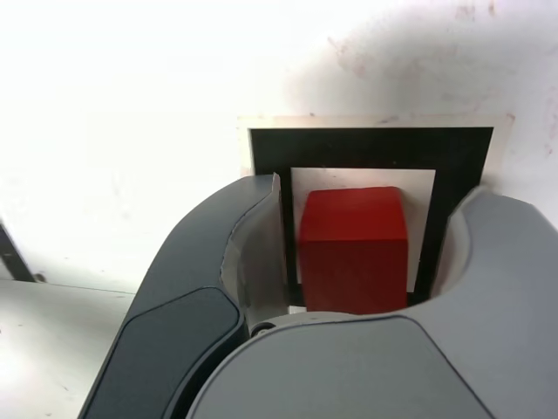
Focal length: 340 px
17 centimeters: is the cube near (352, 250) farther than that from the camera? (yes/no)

no

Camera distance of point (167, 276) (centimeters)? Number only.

8.0

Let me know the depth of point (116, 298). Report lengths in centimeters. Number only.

23.0

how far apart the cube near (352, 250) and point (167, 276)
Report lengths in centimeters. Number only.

6.8

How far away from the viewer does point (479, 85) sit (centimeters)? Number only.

12.3

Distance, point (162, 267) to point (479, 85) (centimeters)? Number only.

12.4

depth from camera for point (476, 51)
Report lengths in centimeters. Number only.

11.8

